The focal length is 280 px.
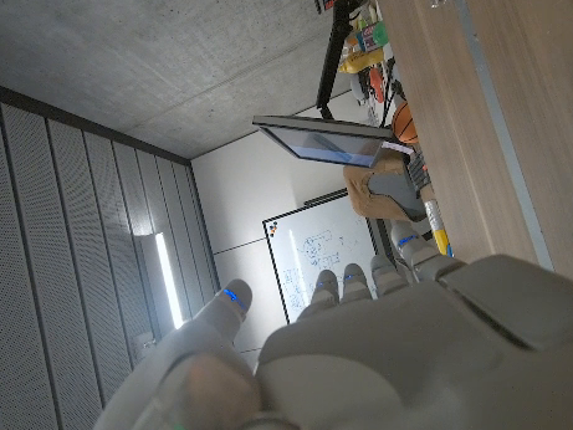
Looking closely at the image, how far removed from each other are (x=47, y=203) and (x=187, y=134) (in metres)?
1.131

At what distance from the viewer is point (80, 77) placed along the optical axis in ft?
4.696

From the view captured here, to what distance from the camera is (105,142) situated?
5.997ft

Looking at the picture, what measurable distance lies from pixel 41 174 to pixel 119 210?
45.2 centimetres

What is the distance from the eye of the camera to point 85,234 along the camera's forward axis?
151.4 cm

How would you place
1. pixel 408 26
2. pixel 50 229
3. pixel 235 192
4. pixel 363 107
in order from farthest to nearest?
pixel 235 192, pixel 363 107, pixel 50 229, pixel 408 26

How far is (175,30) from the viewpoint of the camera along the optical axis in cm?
134.0

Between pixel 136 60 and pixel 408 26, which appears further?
pixel 136 60

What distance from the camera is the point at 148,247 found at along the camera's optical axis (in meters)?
1.866

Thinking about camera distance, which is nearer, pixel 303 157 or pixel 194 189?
pixel 303 157

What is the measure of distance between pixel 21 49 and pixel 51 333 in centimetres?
114.5

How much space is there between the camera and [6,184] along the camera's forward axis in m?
1.240

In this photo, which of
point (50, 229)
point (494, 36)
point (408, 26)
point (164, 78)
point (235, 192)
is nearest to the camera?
point (494, 36)

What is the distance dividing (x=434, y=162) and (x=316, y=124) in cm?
35.1

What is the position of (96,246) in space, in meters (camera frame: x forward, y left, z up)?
(1.559, 1.088, -0.170)

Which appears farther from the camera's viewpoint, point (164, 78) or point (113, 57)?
point (164, 78)

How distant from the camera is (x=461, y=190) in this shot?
1.263 feet

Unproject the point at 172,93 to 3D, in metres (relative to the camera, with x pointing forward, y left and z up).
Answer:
(1.764, 0.718, 0.693)

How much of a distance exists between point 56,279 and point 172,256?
33.42 inches

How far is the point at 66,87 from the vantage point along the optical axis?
1466 millimetres

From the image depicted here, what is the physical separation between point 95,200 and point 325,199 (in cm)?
151.3

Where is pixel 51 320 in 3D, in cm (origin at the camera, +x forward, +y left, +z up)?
(124.0, 108.5, -44.8)

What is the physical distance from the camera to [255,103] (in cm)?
215.3
